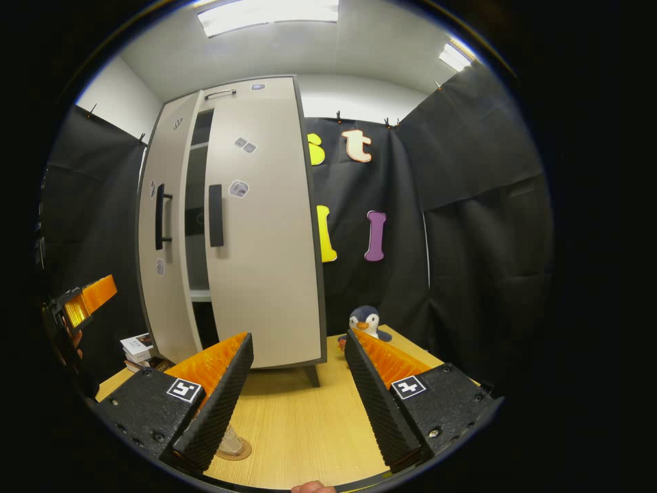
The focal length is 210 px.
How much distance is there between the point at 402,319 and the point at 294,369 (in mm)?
748

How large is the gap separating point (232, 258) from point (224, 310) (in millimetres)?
117

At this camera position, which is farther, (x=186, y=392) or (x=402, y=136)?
(x=402, y=136)

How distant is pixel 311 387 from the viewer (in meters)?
0.419

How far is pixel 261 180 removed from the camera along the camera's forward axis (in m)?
0.383

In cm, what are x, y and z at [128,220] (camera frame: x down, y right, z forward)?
(-15.5, -79.9, 52.3)

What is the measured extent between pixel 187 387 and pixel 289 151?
18.70 inches

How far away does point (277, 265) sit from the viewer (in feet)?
1.273

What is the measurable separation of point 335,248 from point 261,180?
2.052ft

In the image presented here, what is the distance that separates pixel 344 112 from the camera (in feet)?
3.318

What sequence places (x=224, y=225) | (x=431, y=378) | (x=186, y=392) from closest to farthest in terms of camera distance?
(x=186, y=392)
(x=431, y=378)
(x=224, y=225)

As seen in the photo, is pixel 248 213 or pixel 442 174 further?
pixel 442 174

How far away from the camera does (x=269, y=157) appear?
393 mm

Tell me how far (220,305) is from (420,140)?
1.292 metres

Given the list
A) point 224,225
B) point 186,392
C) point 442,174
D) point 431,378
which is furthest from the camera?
point 442,174

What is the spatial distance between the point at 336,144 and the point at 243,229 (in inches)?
34.43

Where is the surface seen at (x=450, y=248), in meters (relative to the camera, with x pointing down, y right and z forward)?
(-0.003, 0.646, 0.926)

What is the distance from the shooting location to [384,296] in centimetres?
103.6

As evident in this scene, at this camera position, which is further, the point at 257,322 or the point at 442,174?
the point at 442,174

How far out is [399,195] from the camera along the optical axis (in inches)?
41.45

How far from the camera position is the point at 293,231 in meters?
0.403

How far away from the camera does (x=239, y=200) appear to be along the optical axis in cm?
36.7

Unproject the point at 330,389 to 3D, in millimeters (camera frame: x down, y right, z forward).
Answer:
(411, 26, 409)
